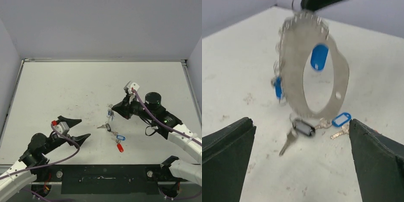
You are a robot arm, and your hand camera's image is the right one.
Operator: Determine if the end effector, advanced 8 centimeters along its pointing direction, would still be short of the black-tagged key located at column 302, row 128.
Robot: Yes.
